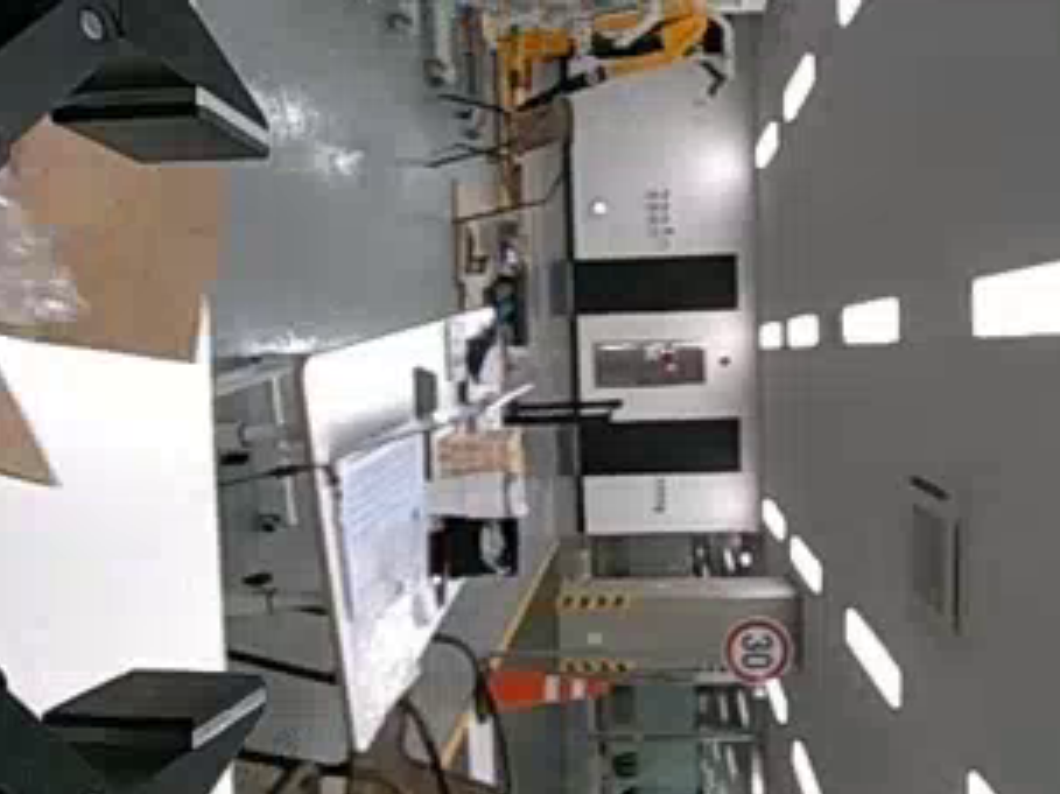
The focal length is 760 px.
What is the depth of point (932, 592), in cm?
414.4
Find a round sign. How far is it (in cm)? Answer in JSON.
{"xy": [760, 641], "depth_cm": 485.2}
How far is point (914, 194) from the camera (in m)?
4.428
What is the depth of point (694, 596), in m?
8.120
